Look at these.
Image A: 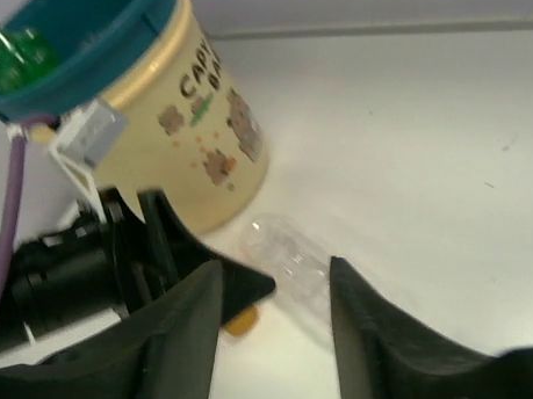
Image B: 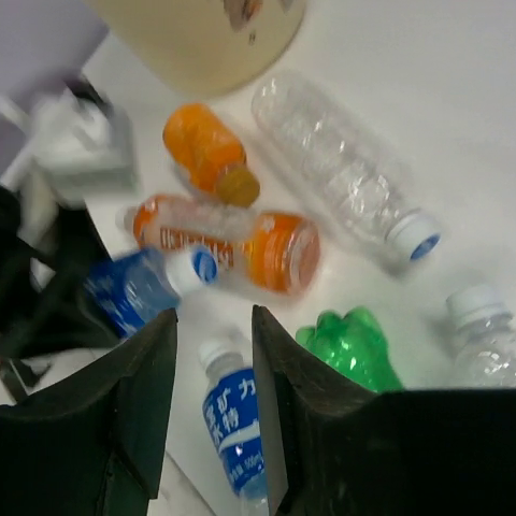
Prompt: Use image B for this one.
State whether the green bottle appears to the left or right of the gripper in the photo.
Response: right

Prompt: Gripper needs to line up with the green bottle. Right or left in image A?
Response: left

